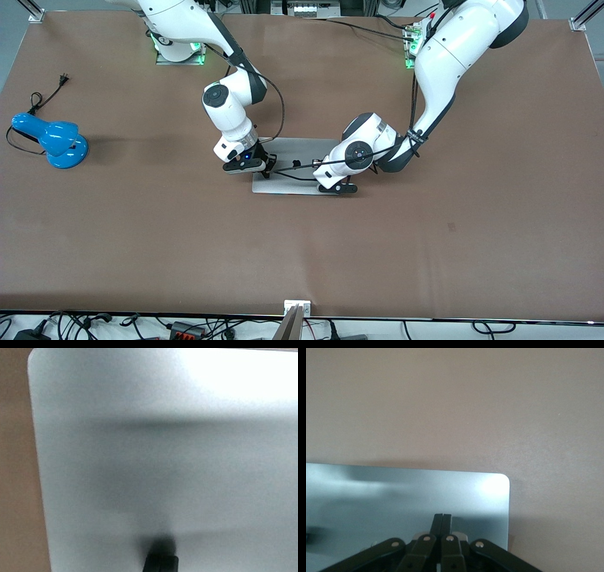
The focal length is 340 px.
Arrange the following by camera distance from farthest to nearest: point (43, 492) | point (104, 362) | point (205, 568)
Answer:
point (205, 568) → point (43, 492) → point (104, 362)

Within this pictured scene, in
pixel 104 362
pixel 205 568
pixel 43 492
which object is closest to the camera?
pixel 104 362

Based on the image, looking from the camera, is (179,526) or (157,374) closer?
(157,374)

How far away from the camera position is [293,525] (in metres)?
0.17

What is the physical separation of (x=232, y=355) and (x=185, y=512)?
74 millimetres

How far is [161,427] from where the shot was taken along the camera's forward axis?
5.58 inches

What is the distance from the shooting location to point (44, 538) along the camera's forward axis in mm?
167

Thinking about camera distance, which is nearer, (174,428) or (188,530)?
(174,428)

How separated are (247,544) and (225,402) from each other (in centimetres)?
7.7

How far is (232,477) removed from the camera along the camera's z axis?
0.15m

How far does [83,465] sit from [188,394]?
5.4 centimetres

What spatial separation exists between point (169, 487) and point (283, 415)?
0.199ft

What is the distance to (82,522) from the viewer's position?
6.20 inches

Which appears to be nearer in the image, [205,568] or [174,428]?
[174,428]

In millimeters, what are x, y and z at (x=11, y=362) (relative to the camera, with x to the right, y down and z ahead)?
(-53, -38, 134)

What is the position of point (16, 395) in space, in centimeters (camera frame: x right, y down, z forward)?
(-5.3, -2.6, 13.9)

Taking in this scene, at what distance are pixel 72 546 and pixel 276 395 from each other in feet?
0.38

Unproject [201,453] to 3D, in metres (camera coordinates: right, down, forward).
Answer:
(0.024, -0.003, 0.148)

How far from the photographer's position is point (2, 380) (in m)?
0.14

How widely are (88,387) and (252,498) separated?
0.301 ft

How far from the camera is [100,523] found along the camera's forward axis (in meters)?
0.16

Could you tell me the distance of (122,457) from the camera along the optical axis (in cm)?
14.6

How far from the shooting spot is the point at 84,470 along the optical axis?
14.7 centimetres
